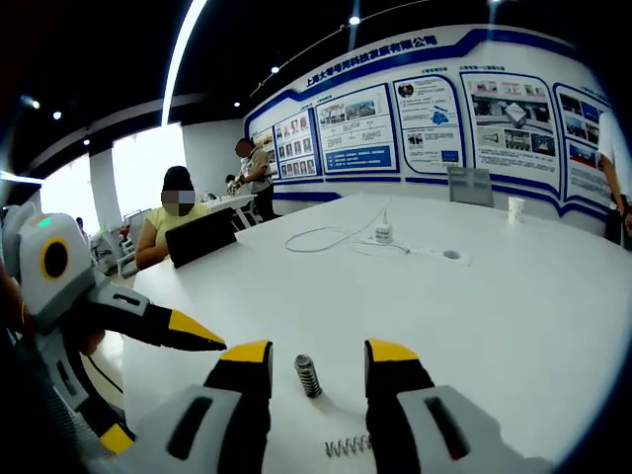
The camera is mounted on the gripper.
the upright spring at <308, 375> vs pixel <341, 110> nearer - the upright spring at <308, 375>
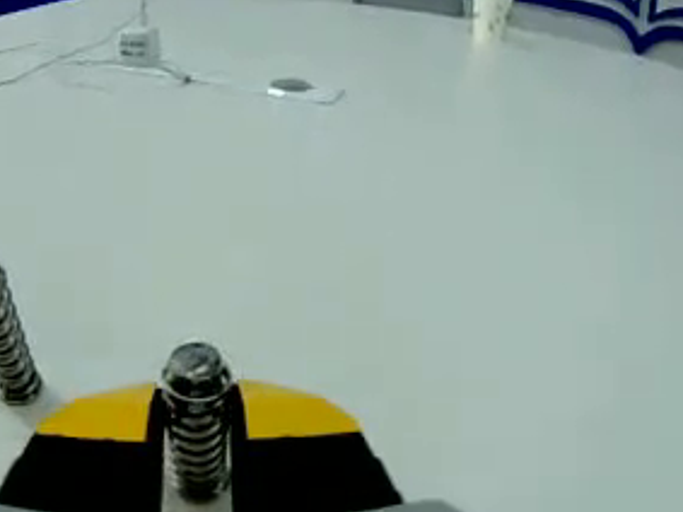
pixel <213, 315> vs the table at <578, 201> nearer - pixel <213, 315>
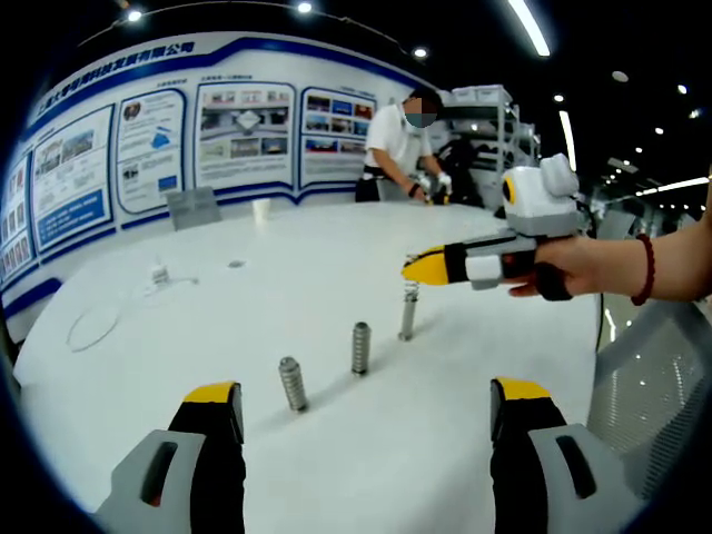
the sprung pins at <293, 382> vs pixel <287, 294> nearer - the sprung pins at <293, 382>
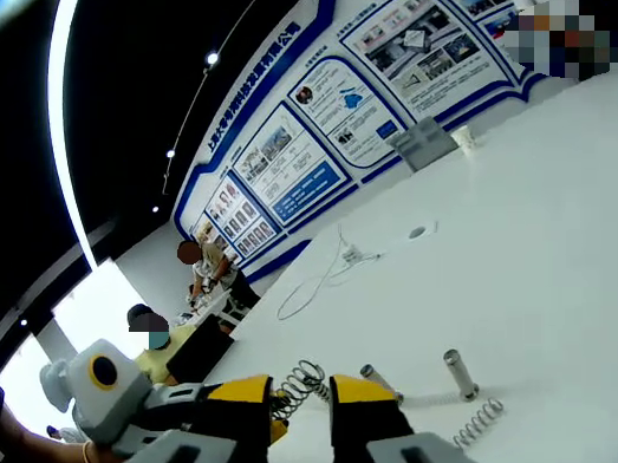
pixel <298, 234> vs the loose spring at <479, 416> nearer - the loose spring at <479, 416>
